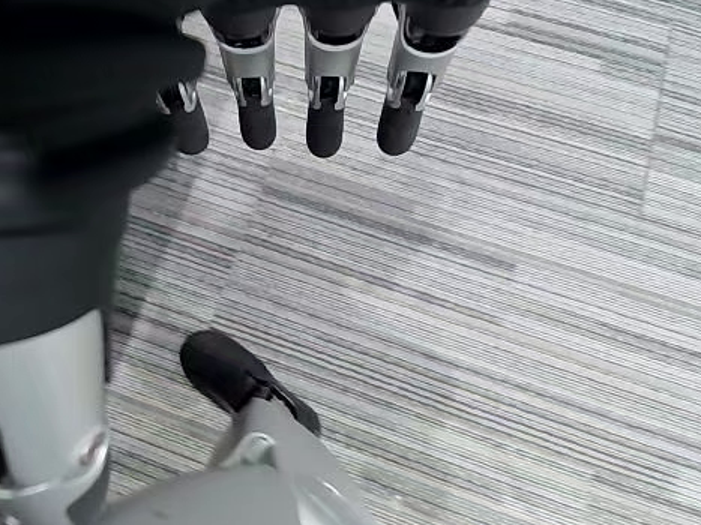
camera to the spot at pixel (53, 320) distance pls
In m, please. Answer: Approx. 0.067 m.
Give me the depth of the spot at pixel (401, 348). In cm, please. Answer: Approx. 57.9 cm.
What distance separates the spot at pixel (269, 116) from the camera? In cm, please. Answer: Approx. 17.2 cm.
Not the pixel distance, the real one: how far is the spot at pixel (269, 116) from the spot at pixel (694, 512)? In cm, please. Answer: Approx. 64.7 cm.
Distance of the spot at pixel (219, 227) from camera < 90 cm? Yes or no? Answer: Yes.
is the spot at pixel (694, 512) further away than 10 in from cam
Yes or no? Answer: Yes.
